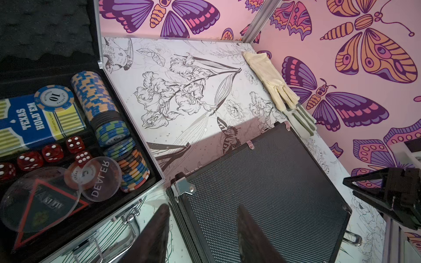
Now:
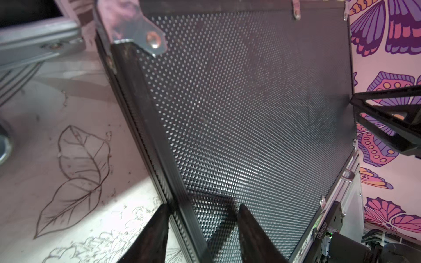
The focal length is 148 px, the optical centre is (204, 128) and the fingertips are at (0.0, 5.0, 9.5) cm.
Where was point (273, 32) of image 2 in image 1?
[242, 162]
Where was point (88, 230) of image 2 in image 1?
out of view
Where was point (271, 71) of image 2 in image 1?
[250, 181]
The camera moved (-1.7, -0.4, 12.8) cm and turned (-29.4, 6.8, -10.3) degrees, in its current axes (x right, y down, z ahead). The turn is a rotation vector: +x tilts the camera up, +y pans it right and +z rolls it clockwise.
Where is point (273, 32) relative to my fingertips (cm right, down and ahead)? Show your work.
Match in image 1: (242, 162)
Lens distortion: small, but non-square pixels can throw off triangulation
Depth ≈ 11.5 cm
Right of the camera ≈ 5.4 cm
Down from the camera ≈ -7.0 cm
From the fingertips = (right, down, depth) - fingertips = (5.4, -7.0, 11.5) - (0.0, 5.0, 9.5) = (5.4, -12.0, 2.0) cm
Between the fingers? no
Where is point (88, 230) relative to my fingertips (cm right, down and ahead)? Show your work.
Match in image 1: out of view, so can't triangulate
Depth ≈ 10.2 cm
Right of the camera ≈ -8.0 cm
Down from the camera ≈ 6.6 cm
From the fingertips = (right, down, depth) - fingertips = (-8.0, 6.6, 10.2) - (0.0, 5.0, 9.5) = (-8.0, 1.6, 0.7) cm
Between the fingers? no
